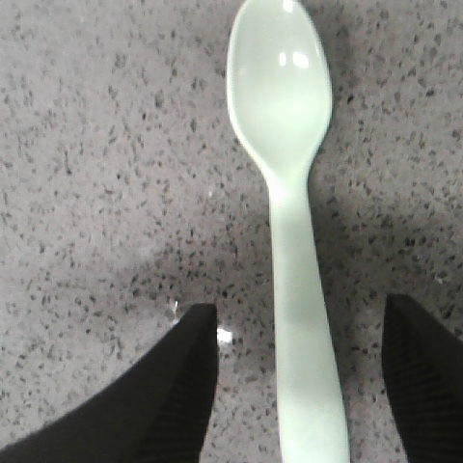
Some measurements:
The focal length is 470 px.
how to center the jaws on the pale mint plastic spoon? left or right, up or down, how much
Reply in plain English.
You'd go 0.005 m left and 0.053 m up.

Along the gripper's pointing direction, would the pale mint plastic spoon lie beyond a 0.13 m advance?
No.

